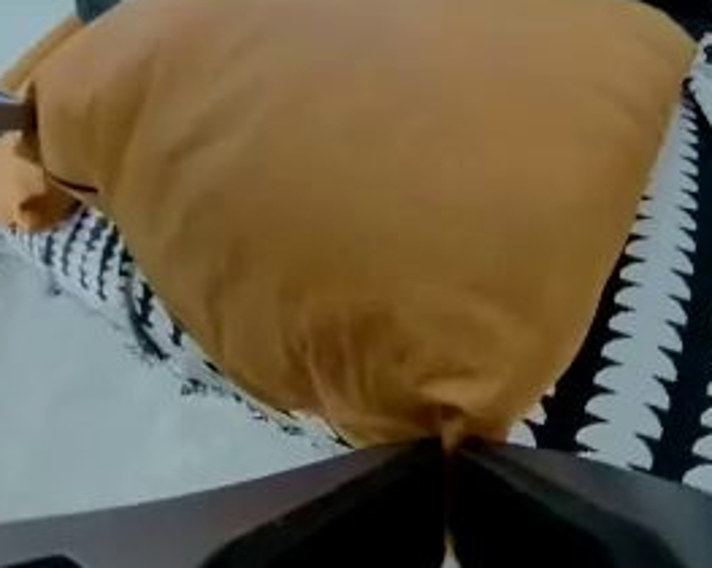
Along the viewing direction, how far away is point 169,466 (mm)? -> Approximately 359 millimetres.
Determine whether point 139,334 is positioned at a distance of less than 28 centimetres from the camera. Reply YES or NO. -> NO
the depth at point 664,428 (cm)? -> Roughly 16.0 centimetres from the viewpoint.
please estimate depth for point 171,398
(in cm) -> Estimated at 38.1 centimetres.
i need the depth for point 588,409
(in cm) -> About 18.2 centimetres.
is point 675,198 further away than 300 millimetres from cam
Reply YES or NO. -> NO
